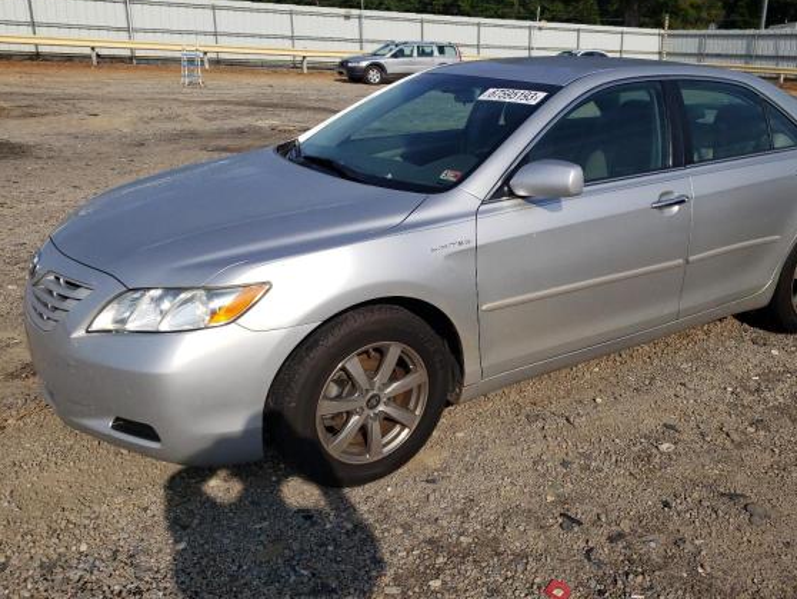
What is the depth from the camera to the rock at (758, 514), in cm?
304.8
